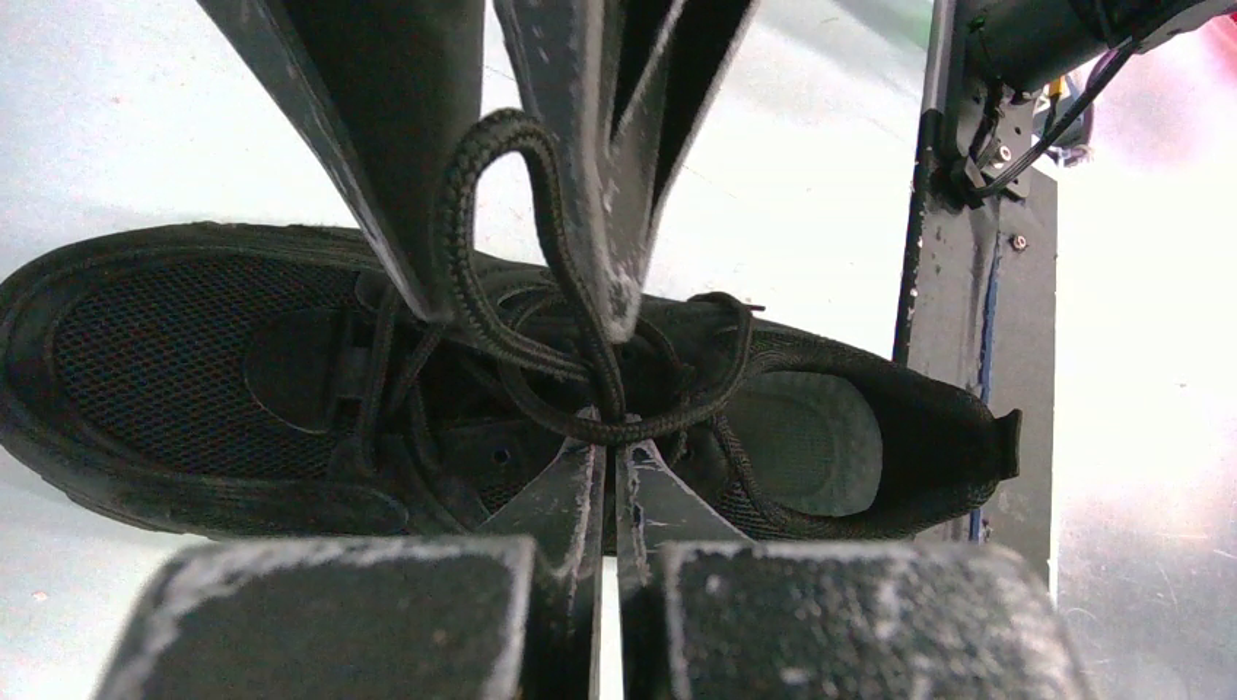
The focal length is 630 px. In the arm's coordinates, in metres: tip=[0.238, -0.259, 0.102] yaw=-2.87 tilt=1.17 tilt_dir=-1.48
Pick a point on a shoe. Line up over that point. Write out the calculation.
Shoe: pixel (238, 401)
Where the gripper would land: (512, 457)
Offset right in the image: about -0.081 m
Offset up in the image: about 0.004 m
Image right, in the arm's axes = (cos(yaw), sin(yaw)) = (cos(-2.87), sin(-2.87)) = (-0.963, -0.268)
Image up, in the arm's axes = (-sin(yaw), cos(yaw)) = (0.268, -0.963)
Move = offset right * image right + offset up * image up = -0.081 * (-0.963, -0.268) + 0.004 * (0.268, -0.963) = (0.079, 0.018) m
Goal = tip + move = (0.238, -0.259) + (0.079, 0.018) = (0.317, -0.241) m
Distance to move = sqrt(0.079^2 + 0.018^2) = 0.081 m
Already lined up (within 0.02 m)? 0.081 >= 0.02, so no
